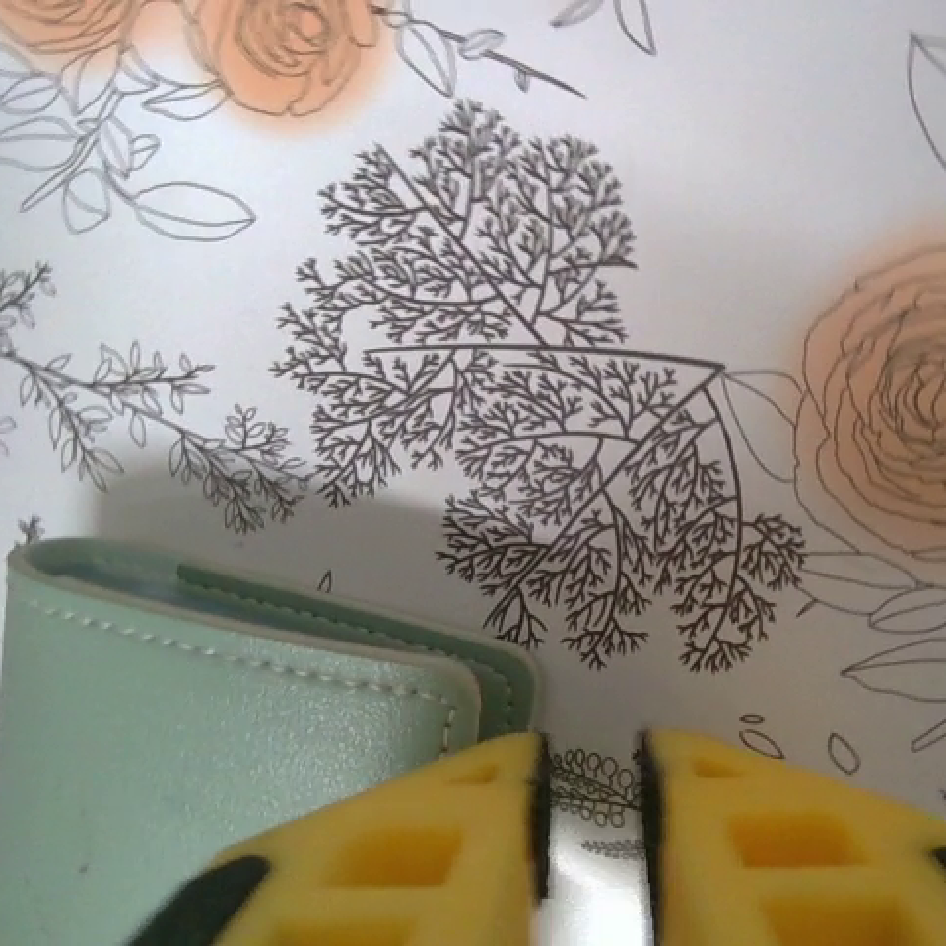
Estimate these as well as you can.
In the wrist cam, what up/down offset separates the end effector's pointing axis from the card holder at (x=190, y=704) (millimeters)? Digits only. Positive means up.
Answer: +9
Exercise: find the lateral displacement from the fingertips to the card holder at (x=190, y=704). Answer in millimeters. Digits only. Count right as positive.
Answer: -48
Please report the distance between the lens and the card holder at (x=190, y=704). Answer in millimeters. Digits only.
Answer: 90
